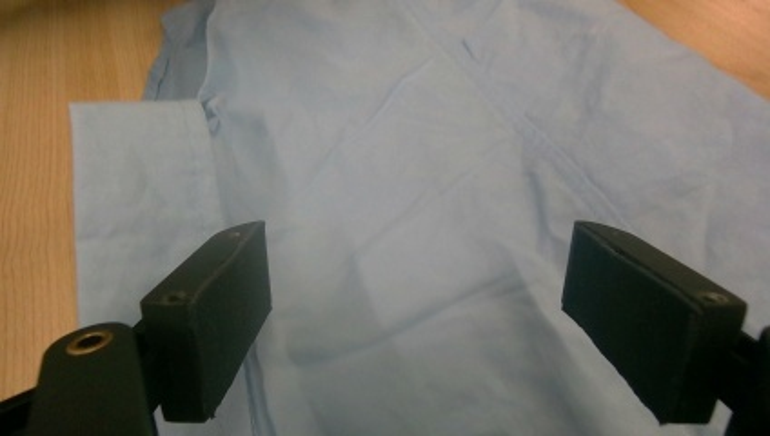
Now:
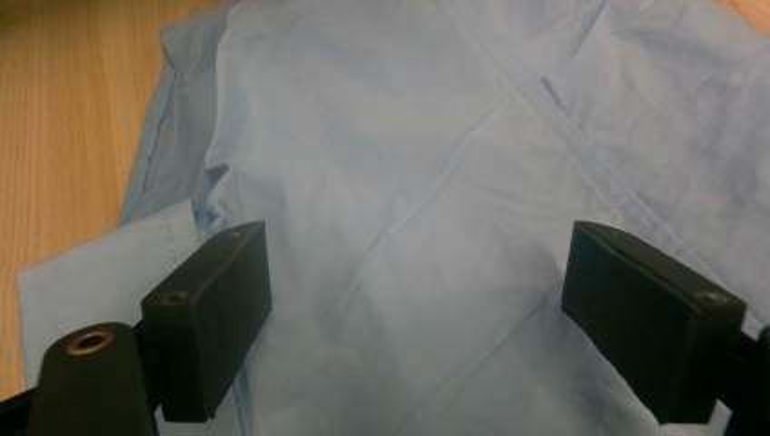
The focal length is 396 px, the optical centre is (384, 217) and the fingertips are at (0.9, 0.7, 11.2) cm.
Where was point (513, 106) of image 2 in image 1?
[439, 61]
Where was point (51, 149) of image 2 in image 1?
[67, 92]
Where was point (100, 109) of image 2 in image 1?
[109, 75]
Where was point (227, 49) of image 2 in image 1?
[215, 22]
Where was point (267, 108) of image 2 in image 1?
[248, 66]
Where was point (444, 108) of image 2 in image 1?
[387, 65]
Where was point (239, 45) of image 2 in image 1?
[225, 17]
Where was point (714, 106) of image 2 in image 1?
[579, 50]
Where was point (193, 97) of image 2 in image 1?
[186, 61]
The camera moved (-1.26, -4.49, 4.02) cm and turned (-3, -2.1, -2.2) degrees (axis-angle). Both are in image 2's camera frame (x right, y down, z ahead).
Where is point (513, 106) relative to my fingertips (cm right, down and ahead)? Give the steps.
Match in image 1: (439, 61)
Lens distortion: small
With the camera's turn undone = (439, 61) rotated by (3, 2.1, 2.2) degrees = (462, 38)
Shift in y = 38 − 106 = -68 px
Pixels from centre = 38 − 217 = -179 px
Depth = (focal length × move down − pixels from centre × move ahead) ÷ shift = (396 × (-4.49) − (-179) × 4.02) ÷ (-68) = (-1778.04 − (-719.58)) ÷ (-68) = -1058.46 ÷ (-68) = 15.6 cm
Right of the camera = (x − centre x) × depth ÷ focal length = (513 − 384) × 15.6 ÷ 396 = 5.1 cm
Down from the camera = (y − centre y) × depth ÷ focal length = (106 − 217) × 15.6 ÷ 396 = -4.4 cm
From the fingertips = (right, down, depth) − fingertips = (5.1, -4.4, 15.6) − (0.9, 0.7, 11.2) = (4.2, -5.1, 4.4) cm
If I closed now, would that point be between the fingertips? no
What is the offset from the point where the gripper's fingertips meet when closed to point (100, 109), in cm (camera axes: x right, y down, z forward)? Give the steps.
Match in image 1: (109, 75)
Lens distortion: small
With the camera's turn undone = (109, 75) rotated by (3, 2.1, 2.2) degrees = (131, 45)
Shift in y = 45 − 109 = -64 px
Pixels from centre = 45 − 217 = -172 px
Depth = (focal length × move down − pixels from centre × move ahead) ÷ shift = (396 × (-4.49) − (-172) × 4.02) ÷ (-64) = (-1778.04 − (-691.44)) ÷ (-64) = -1086.6 ÷ (-64) = 17.0 cm
Right of the camera = (x − centre x) × depth ÷ focal length = (100 − 384) × 17.0 ÷ 396 = -12.2 cm
Down from the camera = (y − centre y) × depth ÷ focal length = (109 − 217) × 17.0 ÷ 396 = -4.6 cm
From the fingertips = (right, down, depth) − fingertips = (-12.2, -4.6, 17.0) − (0.9, 0.7, 11.2) = (-13.1, -5.3, 5.8) cm
If I closed now, would that point be between the fingertips? no
